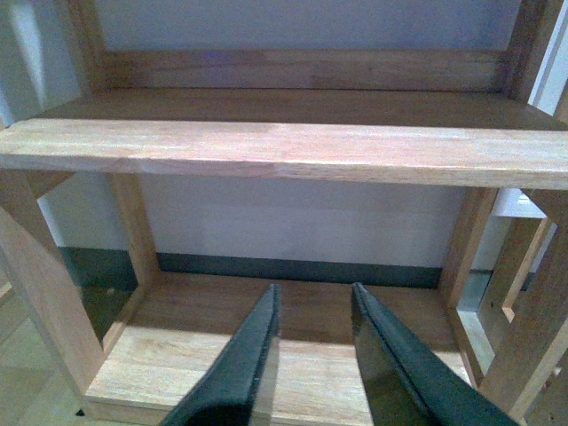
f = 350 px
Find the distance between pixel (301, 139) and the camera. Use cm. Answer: The camera is 36 cm from pixel (301, 139).
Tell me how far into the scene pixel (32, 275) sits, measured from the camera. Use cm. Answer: It's about 43 cm away.
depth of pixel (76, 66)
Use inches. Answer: Around 21 in.
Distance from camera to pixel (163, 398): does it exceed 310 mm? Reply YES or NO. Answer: YES
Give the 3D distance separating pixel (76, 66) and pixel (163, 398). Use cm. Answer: ~54 cm
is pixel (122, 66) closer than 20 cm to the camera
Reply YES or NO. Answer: NO
